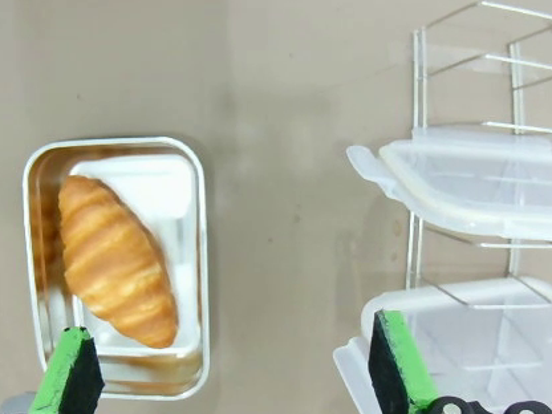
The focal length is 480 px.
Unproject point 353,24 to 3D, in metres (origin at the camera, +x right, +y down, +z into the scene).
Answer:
(0.061, -0.139, 0.350)

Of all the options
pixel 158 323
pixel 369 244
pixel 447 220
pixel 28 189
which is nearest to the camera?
pixel 447 220

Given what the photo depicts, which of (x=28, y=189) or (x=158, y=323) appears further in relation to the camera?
(x=158, y=323)

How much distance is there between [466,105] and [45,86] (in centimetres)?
33.3

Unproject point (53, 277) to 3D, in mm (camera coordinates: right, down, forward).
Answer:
(-168, 54, 337)

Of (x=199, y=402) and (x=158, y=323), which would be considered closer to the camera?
(x=158, y=323)

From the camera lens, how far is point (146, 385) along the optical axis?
1.143ft

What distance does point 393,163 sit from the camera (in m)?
0.265

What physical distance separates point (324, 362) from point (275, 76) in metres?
0.229

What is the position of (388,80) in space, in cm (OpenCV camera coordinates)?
(8.7, -9.6, 35.5)

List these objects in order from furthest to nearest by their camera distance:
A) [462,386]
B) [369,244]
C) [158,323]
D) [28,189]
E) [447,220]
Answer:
[369,244]
[158,323]
[28,189]
[462,386]
[447,220]

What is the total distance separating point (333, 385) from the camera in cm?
38.2

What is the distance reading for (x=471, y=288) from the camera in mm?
361

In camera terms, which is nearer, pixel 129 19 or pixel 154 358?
pixel 129 19

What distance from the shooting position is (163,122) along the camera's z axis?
35.2cm

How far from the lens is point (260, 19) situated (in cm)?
34.7

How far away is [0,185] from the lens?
1.155ft

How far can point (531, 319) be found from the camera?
0.332 metres

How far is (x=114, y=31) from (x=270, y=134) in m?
0.145

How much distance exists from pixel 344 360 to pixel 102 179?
0.221 m

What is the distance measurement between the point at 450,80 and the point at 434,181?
6.02 inches

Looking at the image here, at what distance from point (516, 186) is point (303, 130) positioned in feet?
0.532

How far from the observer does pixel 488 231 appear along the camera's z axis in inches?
8.16
